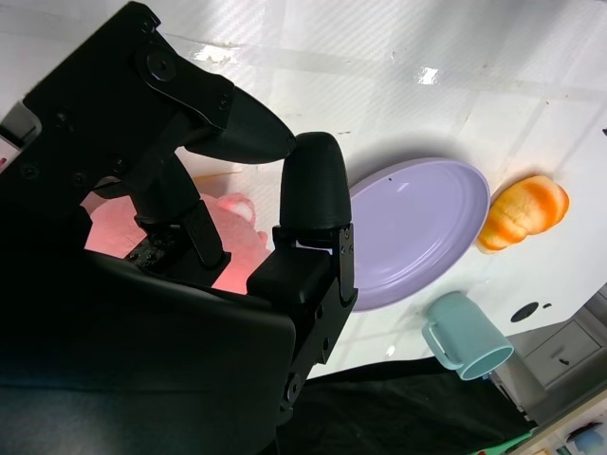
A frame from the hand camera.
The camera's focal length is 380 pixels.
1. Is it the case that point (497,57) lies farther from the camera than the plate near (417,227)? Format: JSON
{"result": false}
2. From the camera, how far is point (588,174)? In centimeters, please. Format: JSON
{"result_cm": 44.8}
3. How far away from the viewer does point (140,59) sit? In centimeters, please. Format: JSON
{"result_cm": 6.7}
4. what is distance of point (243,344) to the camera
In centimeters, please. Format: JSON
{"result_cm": 7.0}
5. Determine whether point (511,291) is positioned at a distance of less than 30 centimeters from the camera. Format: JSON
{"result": false}
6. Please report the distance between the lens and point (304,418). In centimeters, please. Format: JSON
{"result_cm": 81.7}
